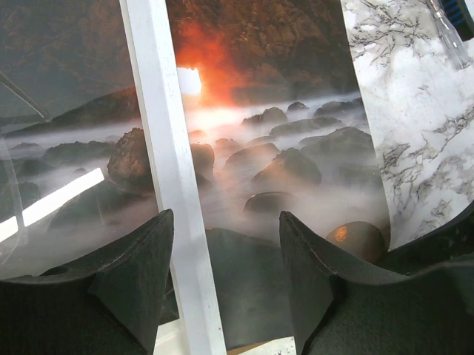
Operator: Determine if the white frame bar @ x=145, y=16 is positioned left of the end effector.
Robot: yes
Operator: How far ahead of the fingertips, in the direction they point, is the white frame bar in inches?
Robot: 5.7
